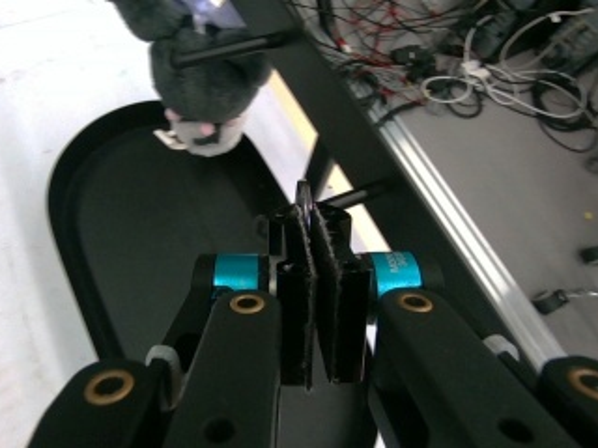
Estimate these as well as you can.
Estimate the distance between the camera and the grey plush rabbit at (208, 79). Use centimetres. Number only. 21.1
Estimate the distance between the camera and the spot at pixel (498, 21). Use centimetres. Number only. 125.4
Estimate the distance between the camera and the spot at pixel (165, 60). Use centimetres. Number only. 21.2
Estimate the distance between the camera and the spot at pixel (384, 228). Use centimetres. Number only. 13.1
